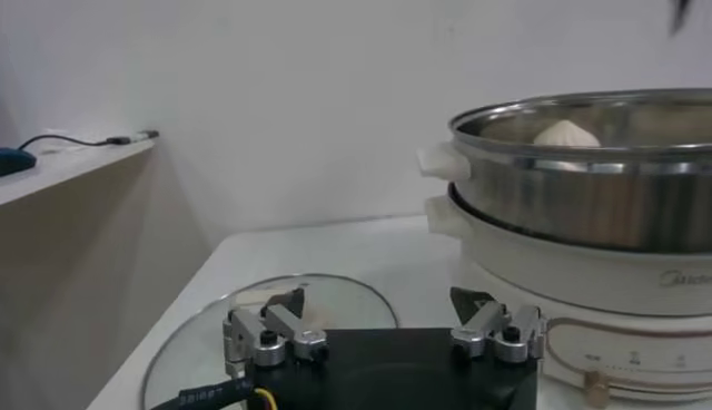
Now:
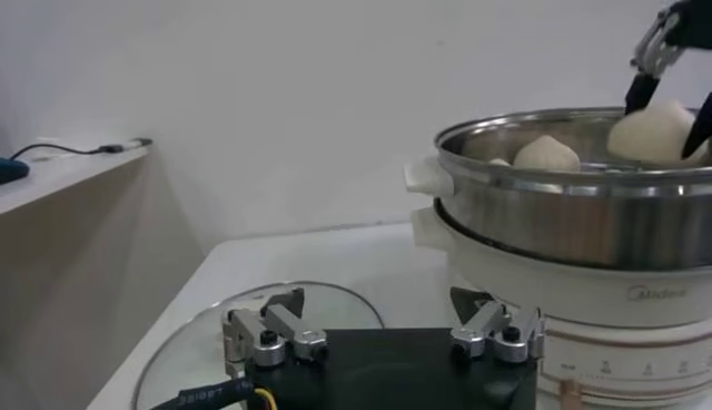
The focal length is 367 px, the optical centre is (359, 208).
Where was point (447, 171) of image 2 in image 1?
[463, 153]
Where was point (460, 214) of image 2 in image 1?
[476, 199]
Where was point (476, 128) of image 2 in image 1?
[492, 114]
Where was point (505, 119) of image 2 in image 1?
[522, 105]
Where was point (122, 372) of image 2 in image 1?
[130, 364]
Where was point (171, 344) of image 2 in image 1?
[179, 336]
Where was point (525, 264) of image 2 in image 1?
[547, 249]
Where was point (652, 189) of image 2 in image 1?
[684, 166]
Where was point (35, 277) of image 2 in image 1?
[45, 271]
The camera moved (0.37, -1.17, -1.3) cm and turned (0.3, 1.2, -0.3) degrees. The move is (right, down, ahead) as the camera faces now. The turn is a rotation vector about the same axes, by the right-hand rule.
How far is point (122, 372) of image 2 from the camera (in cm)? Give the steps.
Match in image 1: (130, 364)
Lens distortion: small
Without the rotation = (130, 364) rotated by (-0.3, -1.2, 0.3) degrees = (118, 367)
Parallax in y = 367 - 372 = -5 px, too small to triangulate
Estimated depth ~ 42.5 cm
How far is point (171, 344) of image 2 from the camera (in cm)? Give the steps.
Match in image 1: (179, 336)
Lens distortion: small
Without the rotation = (179, 336) rotated by (-0.3, -1.2, 0.3) degrees = (168, 339)
Parallax in y = 339 - 344 = -5 px, too small to triangulate
Estimated depth ~ 45.8 cm
